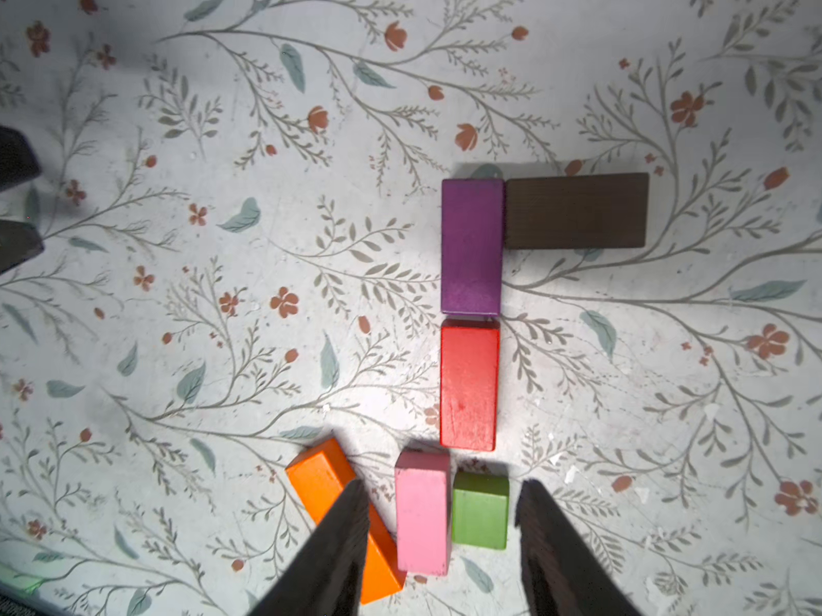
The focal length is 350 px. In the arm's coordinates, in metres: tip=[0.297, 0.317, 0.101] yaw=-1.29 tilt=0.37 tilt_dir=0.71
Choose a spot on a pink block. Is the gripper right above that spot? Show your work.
Pink block: pixel (420, 469)
Where the gripper would land: (476, 390)
Offset right in the picture: about -0.028 m
Offset up in the picture: about -0.044 m
Picture right, in the arm's axes = (cos(yaw), sin(yaw)) = (cos(-1.29), sin(-1.29)) = (0.277, -0.961)
Picture up, in the arm's axes = (-sin(yaw), cos(yaw)) = (0.961, 0.277)
Move = offset right * picture right + offset up * picture up = -0.028 * (0.277, -0.961) + (-0.044) * (0.961, 0.277) = (-0.050, 0.015) m
Goal = tip + move = (0.297, 0.317) + (-0.050, 0.015) = (0.247, 0.332) m
Distance to move = sqrt((-0.050)^2 + 0.015^2) = 0.052 m
Lined up (within 0.02 m)? 0.052 >= 0.02, so no
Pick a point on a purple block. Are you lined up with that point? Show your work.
Purple block: pixel (471, 197)
Where the gripper would land: (476, 390)
Offset right in the picture: about -0.003 m
Offset up in the picture: about 0.086 m
Picture right, in the arm's axes = (cos(yaw), sin(yaw)) = (cos(-1.29), sin(-1.29)) = (0.277, -0.961)
Picture up, in the arm's axes = (-sin(yaw), cos(yaw)) = (0.961, 0.277)
Move = offset right * picture right + offset up * picture up = -0.003 * (0.277, -0.961) + 0.086 * (0.961, 0.277) = (0.082, 0.027) m
Goal = tip + move = (0.297, 0.317) + (0.082, 0.027) = (0.379, 0.344) m
Distance to move = sqrt(0.082^2 + 0.027^2) = 0.086 m
Lined up (within 0.02 m)? 0.086 >= 0.02, so no
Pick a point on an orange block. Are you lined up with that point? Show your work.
Orange block: pixel (320, 471)
Where the gripper would land: (476, 390)
Offset right in the picture: about -0.085 m
Offset up in the picture: about -0.050 m
Picture right, in the arm's axes = (cos(yaw), sin(yaw)) = (cos(-1.29), sin(-1.29)) = (0.277, -0.961)
Picture up, in the arm's axes = (-sin(yaw), cos(yaw)) = (0.961, 0.277)
Move = offset right * picture right + offset up * picture up = -0.085 * (0.277, -0.961) + (-0.050) * (0.961, 0.277) = (-0.072, 0.068) m
Goal = tip + move = (0.297, 0.317) + (-0.072, 0.068) = (0.225, 0.385) m
Distance to move = sqrt((-0.072)^2 + 0.068^2) = 0.099 m
Lined up (within 0.02 m)? 0.099 >= 0.02, so no
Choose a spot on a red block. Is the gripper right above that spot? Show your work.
Red block: pixel (471, 340)
Where the gripper would land: (476, 390)
Offset right in the picture: about -0.003 m
Offset up in the picture: about 0.024 m
Picture right, in the arm's axes = (cos(yaw), sin(yaw)) = (cos(-1.29), sin(-1.29)) = (0.277, -0.961)
Picture up, in the arm's axes = (-sin(yaw), cos(yaw)) = (0.961, 0.277)
Move = offset right * picture right + offset up * picture up = -0.003 * (0.277, -0.961) + 0.024 * (0.961, 0.277) = (0.022, 0.010) m
Goal = tip + move = (0.297, 0.317) + (0.022, 0.010) = (0.319, 0.327) m
Distance to move = sqrt(0.022^2 + 0.010^2) = 0.024 m
Lined up (within 0.02 m)? 0.024 >= 0.02, so no
